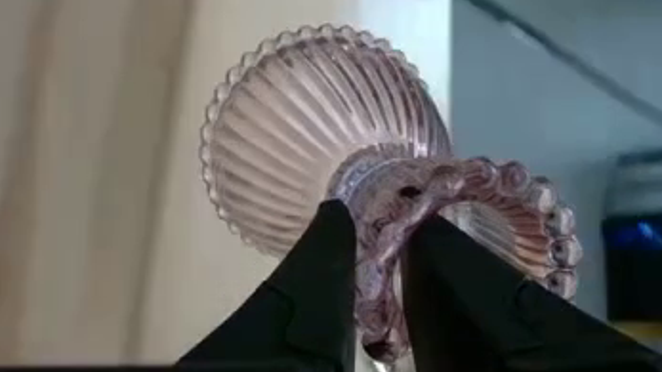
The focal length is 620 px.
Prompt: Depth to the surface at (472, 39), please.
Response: Approximately 2169 millimetres

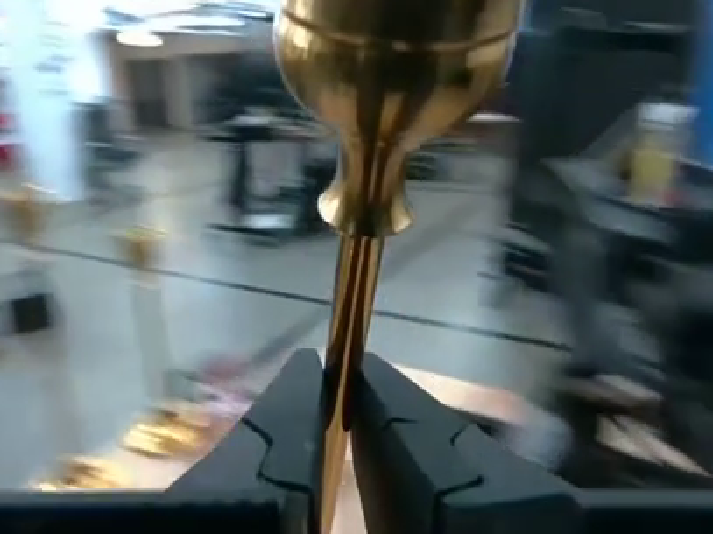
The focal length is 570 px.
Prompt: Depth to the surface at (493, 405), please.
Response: Approximately 823 millimetres

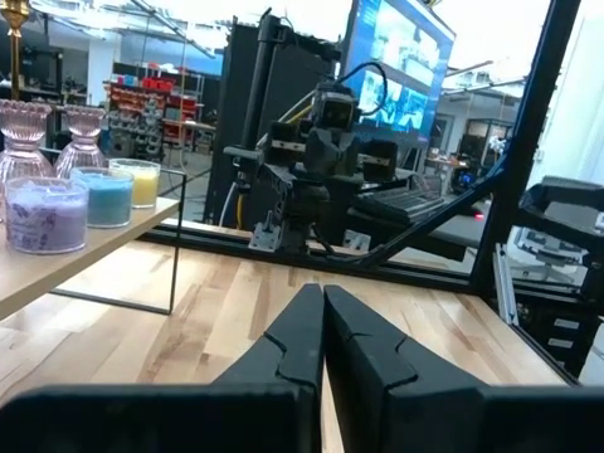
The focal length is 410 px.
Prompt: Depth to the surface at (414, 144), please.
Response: Approximately 1367 millimetres

